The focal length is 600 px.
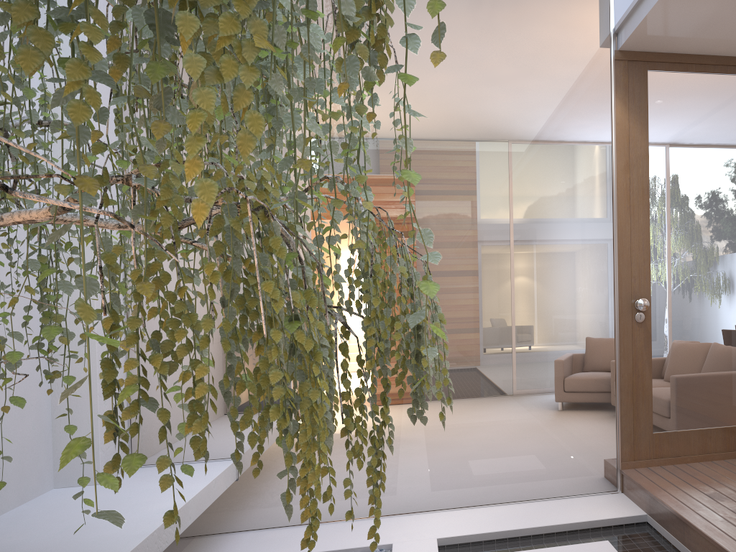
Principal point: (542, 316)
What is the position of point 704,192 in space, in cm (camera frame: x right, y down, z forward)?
(100, -75, 367)

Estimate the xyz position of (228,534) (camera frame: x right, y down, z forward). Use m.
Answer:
(-1.58, 1.13, 3.14)

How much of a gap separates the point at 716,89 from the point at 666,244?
99 centimetres

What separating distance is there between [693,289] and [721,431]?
0.89m

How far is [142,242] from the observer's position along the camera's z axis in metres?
1.02

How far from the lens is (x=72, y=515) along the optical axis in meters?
2.33

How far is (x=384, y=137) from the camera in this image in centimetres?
327

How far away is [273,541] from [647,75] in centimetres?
324

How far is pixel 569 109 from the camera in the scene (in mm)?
3485

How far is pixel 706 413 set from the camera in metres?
3.70

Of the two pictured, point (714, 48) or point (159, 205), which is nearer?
point (159, 205)

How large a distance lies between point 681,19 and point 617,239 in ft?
3.93

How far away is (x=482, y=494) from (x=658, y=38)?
273 centimetres

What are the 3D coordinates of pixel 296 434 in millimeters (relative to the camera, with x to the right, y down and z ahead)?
(-489, 240, 1235)

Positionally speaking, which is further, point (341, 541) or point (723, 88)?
point (723, 88)

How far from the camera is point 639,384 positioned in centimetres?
359

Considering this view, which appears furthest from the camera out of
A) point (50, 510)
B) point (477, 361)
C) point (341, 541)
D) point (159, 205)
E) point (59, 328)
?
point (477, 361)

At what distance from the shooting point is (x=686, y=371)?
12.0 ft

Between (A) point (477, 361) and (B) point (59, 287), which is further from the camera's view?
(A) point (477, 361)

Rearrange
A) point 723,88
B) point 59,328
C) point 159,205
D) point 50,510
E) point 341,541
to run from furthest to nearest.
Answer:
1. point 723,88
2. point 341,541
3. point 50,510
4. point 59,328
5. point 159,205

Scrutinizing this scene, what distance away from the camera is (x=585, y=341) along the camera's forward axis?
3525 millimetres

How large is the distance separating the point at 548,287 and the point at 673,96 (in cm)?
137

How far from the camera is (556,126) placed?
3.47 metres
